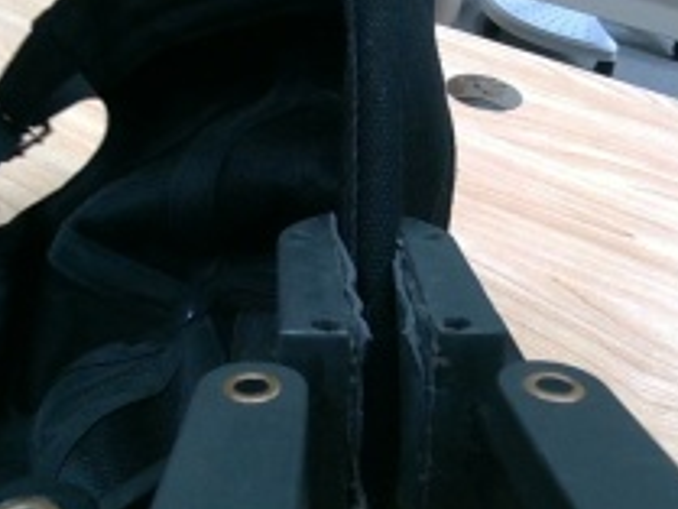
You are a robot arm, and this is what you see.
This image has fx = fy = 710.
Prompt: In this picture, how far from the camera is the spot at (x=585, y=299) (centimeters)? No need to be exact. Don't use digits.
Response: thirty-two centimetres

Prompt: In this picture, how far from the camera is the spot at (x=575, y=260) (centimeters)? No need to be exact. Don't use digits.
Response: thirty-four centimetres

Prompt: In this picture, how far from the camera is the spot at (x=501, y=270) (centimeters)? No need to be exact. Don't use digits.
Response: thirty-two centimetres

Prompt: In this picture, how far from the camera is the spot at (x=397, y=244) (centimeters)? No need to be exact. Don't use digits.
Response: eleven centimetres

Prompt: In this picture, how far from the camera is the spot at (x=37, y=124) (centimeters)? No need to be exact. Don't use digits.
Response: twenty-two centimetres

Prompt: In this picture, how far from the camera is the spot at (x=481, y=215) (centimeters)? No need to be exact. Don't use digits.
Response: thirty-five centimetres

Prompt: What distance separates the spot at (x=634, y=47) from the camera (centimeters)? No need to be exact. Don't use digits.
Response: two hundred one centimetres

Prompt: If you stretched a string from the spot at (x=481, y=215) straight to the spot at (x=575, y=260), how long would it be (centimeters)? No need to be exact. Don't use digits.
Response: five centimetres

